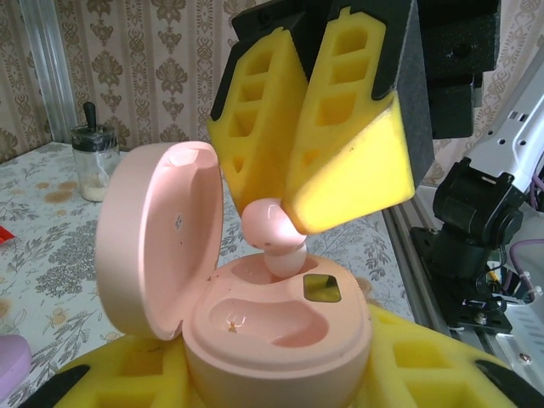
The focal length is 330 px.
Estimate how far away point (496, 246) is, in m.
0.376
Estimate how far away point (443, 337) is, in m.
0.069
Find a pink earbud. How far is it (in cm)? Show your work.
Pixel: (272, 234)
Edges: (248, 204), (300, 268)
Span in the image = √((300 - 248)² + (268 - 204)²) = 82 px
Real span ≈ 2.2 cm
Depth = focal length · real span / span in the image = 330 · 2.2 / 82 = 8.9 cm
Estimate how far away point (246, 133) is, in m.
0.108
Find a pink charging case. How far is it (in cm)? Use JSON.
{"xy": [280, 336], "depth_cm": 6.7}
